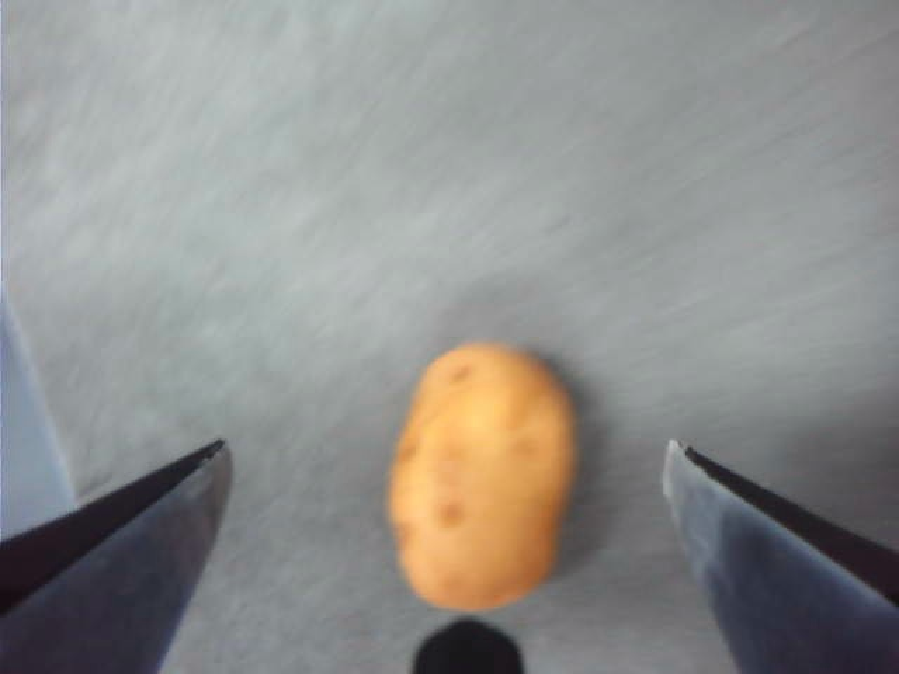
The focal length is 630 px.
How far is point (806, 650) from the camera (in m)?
0.092
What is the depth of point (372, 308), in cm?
28.9
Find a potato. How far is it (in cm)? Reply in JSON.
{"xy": [485, 476], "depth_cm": 20.1}
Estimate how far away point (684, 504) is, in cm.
12.6
